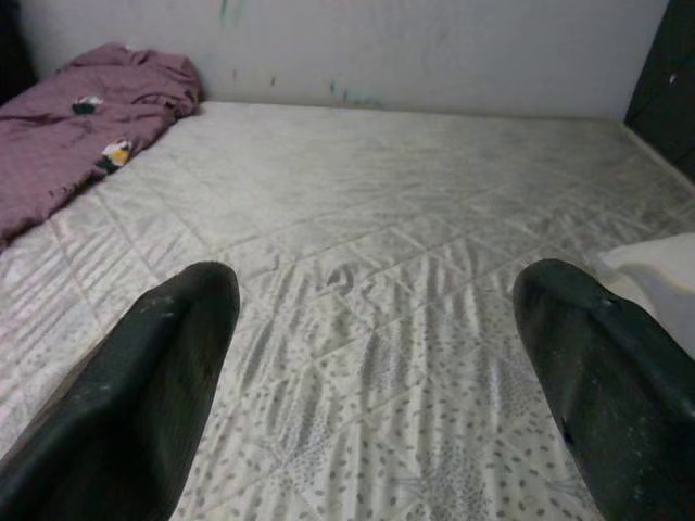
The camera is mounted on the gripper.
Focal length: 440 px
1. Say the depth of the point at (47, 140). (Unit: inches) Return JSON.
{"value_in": 39.9}
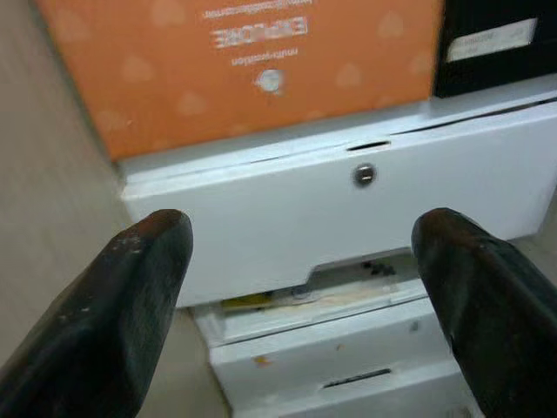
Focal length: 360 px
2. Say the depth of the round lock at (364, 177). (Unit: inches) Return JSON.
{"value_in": 12.6}
